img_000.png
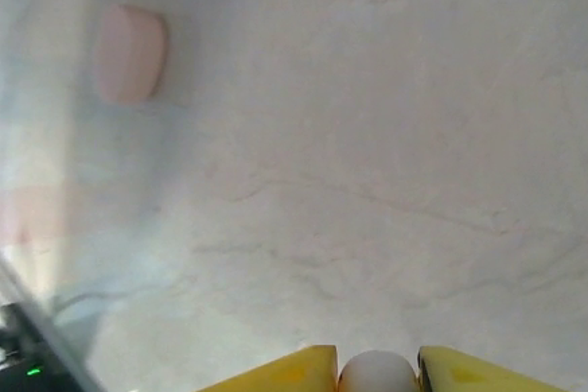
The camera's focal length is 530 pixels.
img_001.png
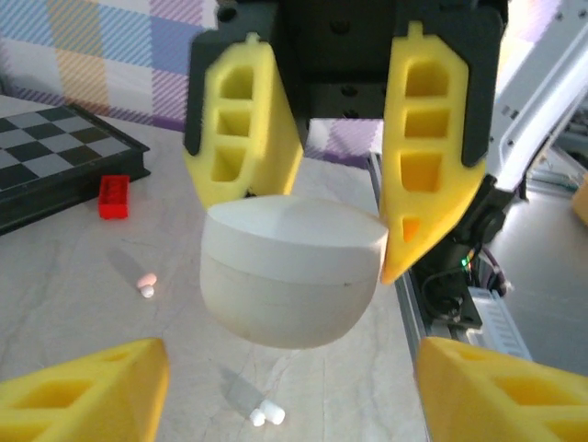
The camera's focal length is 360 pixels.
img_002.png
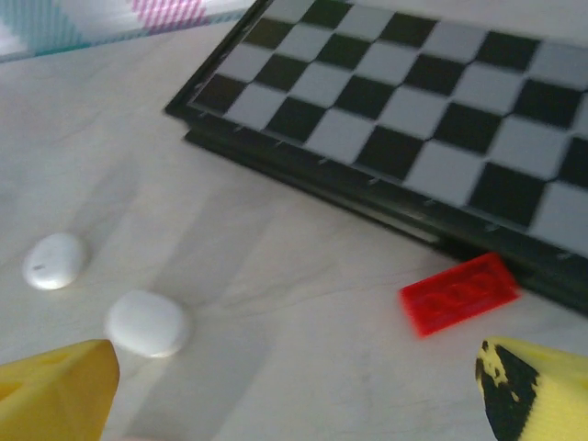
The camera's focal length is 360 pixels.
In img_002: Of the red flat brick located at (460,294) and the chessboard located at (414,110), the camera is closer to the red flat brick.
